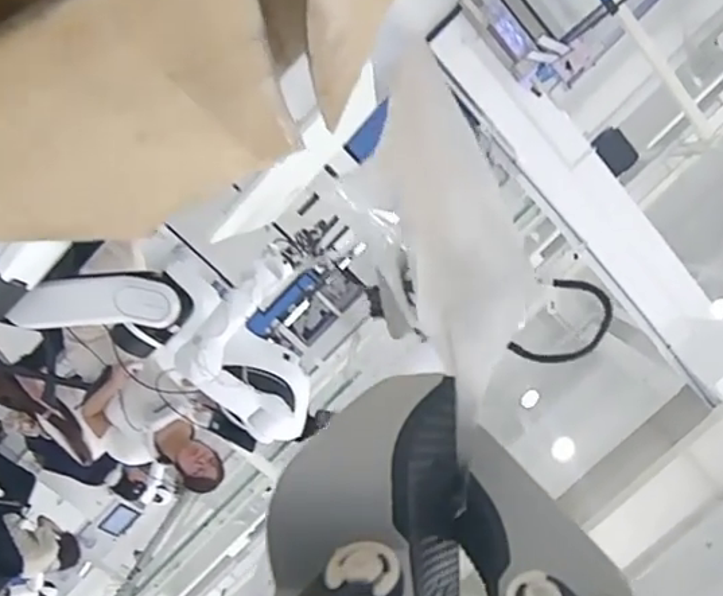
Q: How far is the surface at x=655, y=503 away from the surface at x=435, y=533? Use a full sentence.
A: The surface at x=655, y=503 and the surface at x=435, y=533 sit about 6.121 metres from each other.
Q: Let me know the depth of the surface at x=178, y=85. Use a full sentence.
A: The camera is separated from the surface at x=178, y=85 by 0.208 metres.
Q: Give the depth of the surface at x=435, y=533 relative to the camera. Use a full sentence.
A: The surface at x=435, y=533 lies at roughly 0.106 metres from the camera.
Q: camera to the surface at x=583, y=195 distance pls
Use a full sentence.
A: From where the picture was taken, the surface at x=583, y=195 is about 5.577 metres away.
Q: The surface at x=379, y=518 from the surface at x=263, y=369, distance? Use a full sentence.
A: The surface at x=379, y=518 and the surface at x=263, y=369 sit about 2.088 metres from each other.
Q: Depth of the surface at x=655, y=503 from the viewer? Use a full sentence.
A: The distance between the camera and the surface at x=655, y=503 comes out to 5.336 metres.
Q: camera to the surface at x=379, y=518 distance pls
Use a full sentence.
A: The surface at x=379, y=518 has a depth from the camera of 0.098 metres.
